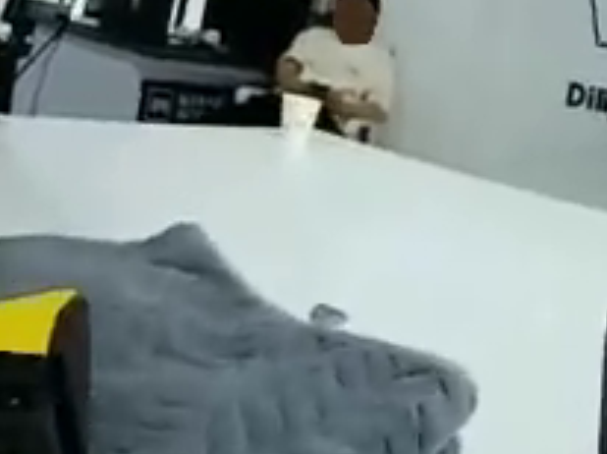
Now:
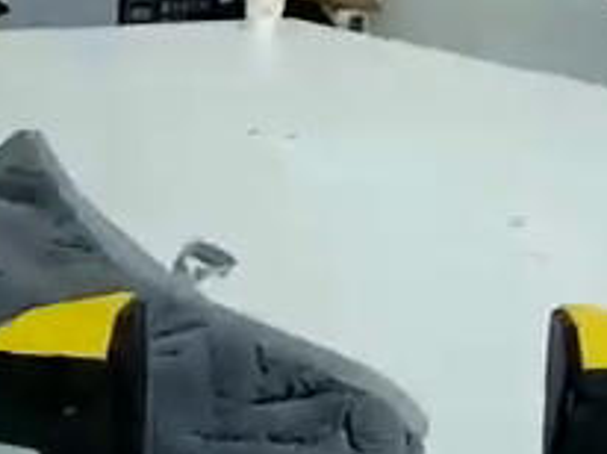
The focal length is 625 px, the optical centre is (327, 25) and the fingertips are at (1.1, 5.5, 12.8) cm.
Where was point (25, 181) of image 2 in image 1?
[194, 258]
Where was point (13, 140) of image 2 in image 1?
[175, 228]
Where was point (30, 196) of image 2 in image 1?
[199, 269]
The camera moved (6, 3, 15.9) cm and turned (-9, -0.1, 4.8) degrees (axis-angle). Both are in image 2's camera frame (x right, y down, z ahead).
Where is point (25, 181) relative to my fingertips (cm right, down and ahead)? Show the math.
In image 1: (194, 258)
Lens distortion: too large to triangulate
Estimated depth ≈ 25.2 cm
Right of the camera ≈ -13.7 cm
Down from the camera ≈ 7.0 cm
Offset = (right, down, depth) - fingertips = (-13.7, 7.0, 25.2) - (1.1, 5.5, 12.8) = (-14.8, 1.5, 12.4) cm
Between the fingers? no
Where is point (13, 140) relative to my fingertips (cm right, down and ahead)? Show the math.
In image 1: (175, 228)
Lens distortion: too large to triangulate
Estimated depth ≈ 27.1 cm
Right of the camera ≈ -15.2 cm
Down from the camera ≈ 5.5 cm
Offset = (right, down, depth) - fingertips = (-15.2, 5.5, 27.1) - (1.1, 5.5, 12.8) = (-16.3, 0.0, 14.3) cm
Between the fingers? no
